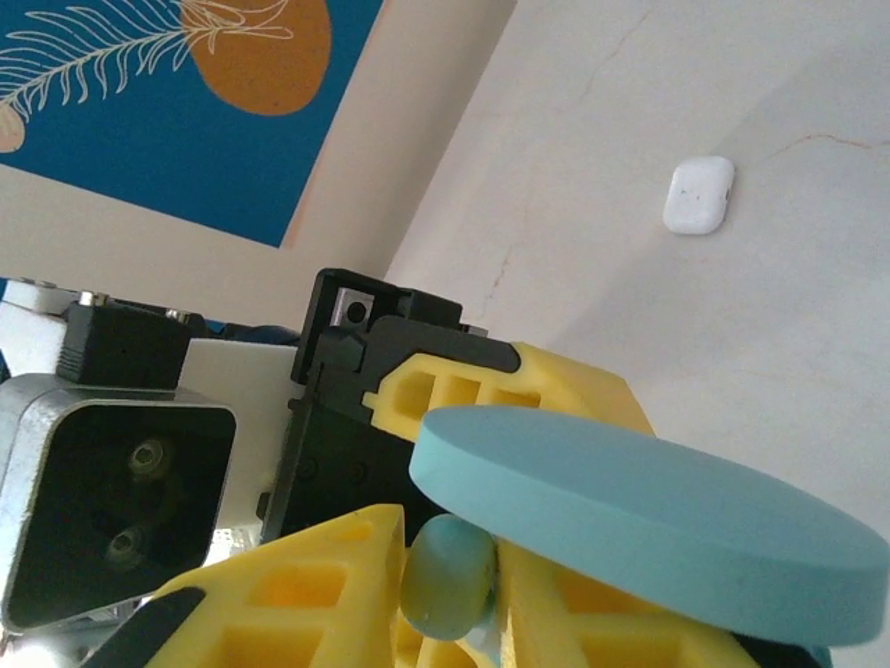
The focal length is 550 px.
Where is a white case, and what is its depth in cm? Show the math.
Pixel: (698, 195)
Opposite edges: (689, 234), (707, 157)
Size in pixels = sqrt((707 - 689)^2 + (234 - 157)^2) = 79 px
Physical size ≈ 5.9 cm
Distance from the camera = focal length * physical size / size in pixels = 550 * 5.9 / 79 = 41.1 cm
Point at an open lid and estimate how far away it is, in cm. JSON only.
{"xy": [654, 522], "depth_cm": 5.4}
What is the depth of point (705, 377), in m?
0.395
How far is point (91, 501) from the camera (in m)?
0.098
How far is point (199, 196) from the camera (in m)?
0.640
